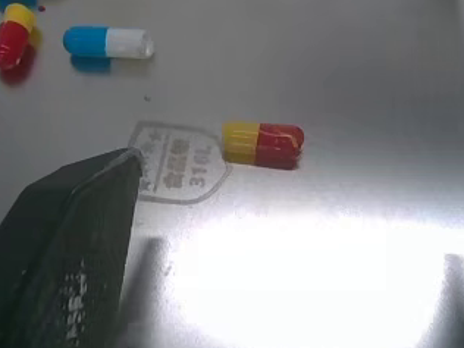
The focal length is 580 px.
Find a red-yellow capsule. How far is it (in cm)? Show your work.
Location: (254, 144)
Endpoints: (224, 142), (301, 148)
Size in the image = √((301 - 224)² + (148 - 142)²) = 77 px
Physical size ≈ 1.8 cm
Depth = focal length × physical size / size in the image = 580 × 1.8 / 77 = 13.6 cm
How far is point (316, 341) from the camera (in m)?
0.113
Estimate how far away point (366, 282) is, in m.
0.120
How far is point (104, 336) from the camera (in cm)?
8.1
